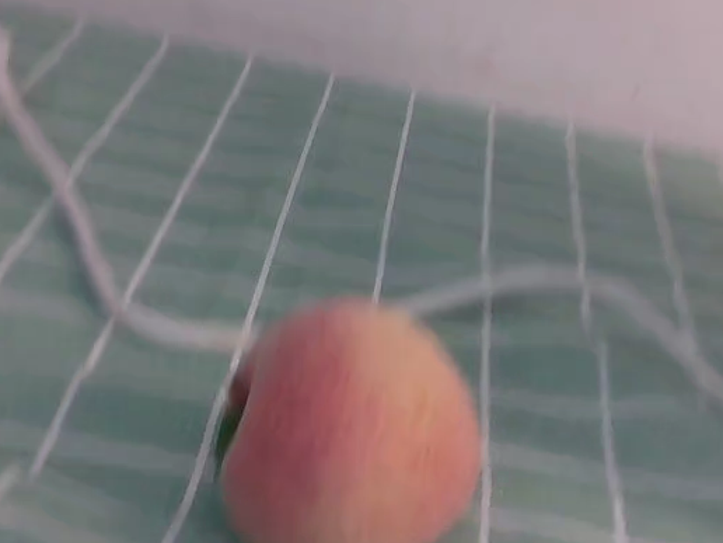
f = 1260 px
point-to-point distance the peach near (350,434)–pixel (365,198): 26.7 cm.
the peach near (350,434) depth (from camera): 34.0 cm.
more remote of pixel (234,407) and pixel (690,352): Pixel (690,352).
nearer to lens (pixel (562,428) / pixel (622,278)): Pixel (562,428).
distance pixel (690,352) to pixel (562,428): 8.9 cm.
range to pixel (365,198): 59.5 cm.
